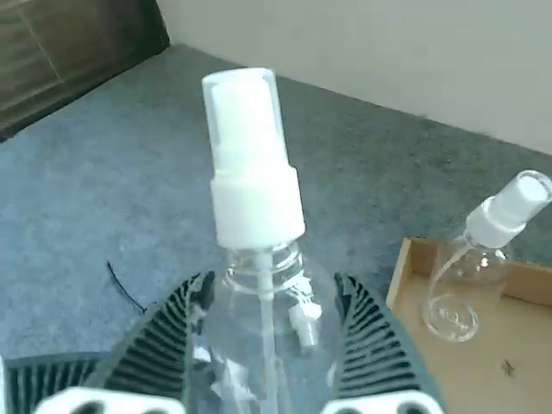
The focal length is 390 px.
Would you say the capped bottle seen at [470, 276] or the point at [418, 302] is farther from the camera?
The point at [418, 302]
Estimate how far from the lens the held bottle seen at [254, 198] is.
9.5 centimeters
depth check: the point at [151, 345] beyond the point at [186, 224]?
No
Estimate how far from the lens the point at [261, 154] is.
9.4 centimeters
